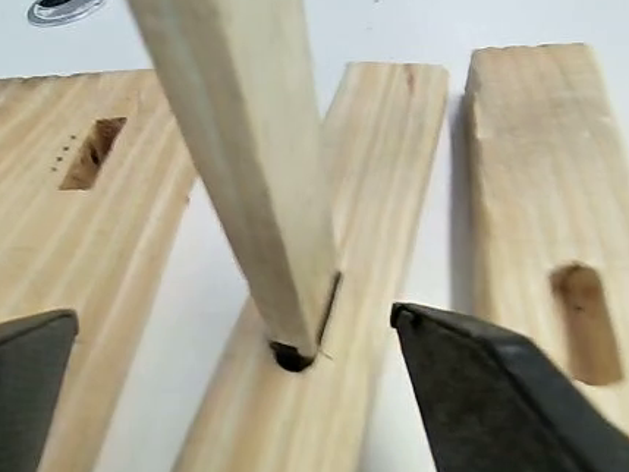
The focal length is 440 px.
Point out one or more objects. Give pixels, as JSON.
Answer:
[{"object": "thin wooden crossbar", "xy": [213, 71]}]

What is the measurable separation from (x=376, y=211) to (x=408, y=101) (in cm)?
5.7

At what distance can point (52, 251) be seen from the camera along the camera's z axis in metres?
0.146

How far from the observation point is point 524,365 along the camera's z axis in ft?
0.213

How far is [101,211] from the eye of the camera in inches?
6.14

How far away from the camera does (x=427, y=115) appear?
6.83 inches

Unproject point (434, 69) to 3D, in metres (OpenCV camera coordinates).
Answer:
(0.046, -0.065, 0.189)

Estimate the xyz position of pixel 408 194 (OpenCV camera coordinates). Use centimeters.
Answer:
(3.0, -1.3, 15.0)

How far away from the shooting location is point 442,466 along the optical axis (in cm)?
8.3

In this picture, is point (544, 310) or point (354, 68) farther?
point (354, 68)

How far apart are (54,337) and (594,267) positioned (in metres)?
0.132

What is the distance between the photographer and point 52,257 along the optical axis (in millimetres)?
144

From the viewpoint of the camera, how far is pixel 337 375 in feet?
0.352

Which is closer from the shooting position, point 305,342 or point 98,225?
point 305,342

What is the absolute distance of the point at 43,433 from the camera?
78mm

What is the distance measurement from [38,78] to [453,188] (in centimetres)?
20.6

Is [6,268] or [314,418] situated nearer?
[314,418]
